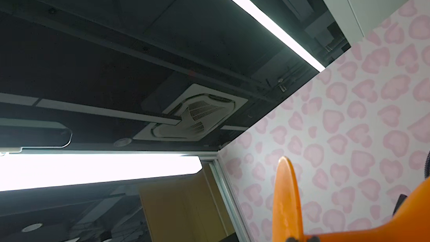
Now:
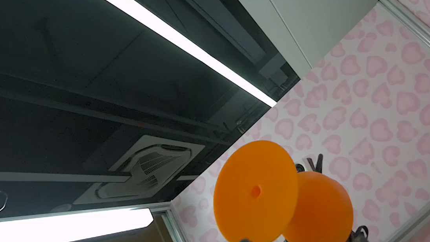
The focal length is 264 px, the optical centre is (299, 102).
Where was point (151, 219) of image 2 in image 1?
[200, 167]
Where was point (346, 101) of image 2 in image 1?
[412, 69]
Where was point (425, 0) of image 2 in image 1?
out of view
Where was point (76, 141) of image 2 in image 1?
[135, 83]
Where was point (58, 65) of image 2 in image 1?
[120, 9]
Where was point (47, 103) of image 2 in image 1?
[110, 45]
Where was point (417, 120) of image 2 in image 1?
out of view
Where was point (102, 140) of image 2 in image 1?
[157, 84]
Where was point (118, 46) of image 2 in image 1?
out of view
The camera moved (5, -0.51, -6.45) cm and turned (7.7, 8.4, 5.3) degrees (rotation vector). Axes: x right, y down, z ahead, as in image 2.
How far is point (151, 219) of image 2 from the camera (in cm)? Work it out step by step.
Match in image 1: (200, 167)
Lens distortion: small, but non-square pixels can throw off triangulation
Depth by eye ≈ 81.8 cm
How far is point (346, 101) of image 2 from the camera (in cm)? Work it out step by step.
Match in image 1: (412, 69)
Lens distortion: small
With the camera's turn undone = (412, 69) rotated by (-7.7, -8.4, -5.3) degrees = (366, 97)
Shift in x = 366 − 346 = 20 px
Pixels from centre = 366 − 299 = 67 px
Depth = (focal length × move right − pixels from centre × move ahead) ÷ shift = (264 × 5 − 67 × (-6.45)) ÷ 20 = (1320 − (-432.15)) ÷ 20 = 1752.15 ÷ 20 = 87.6 cm
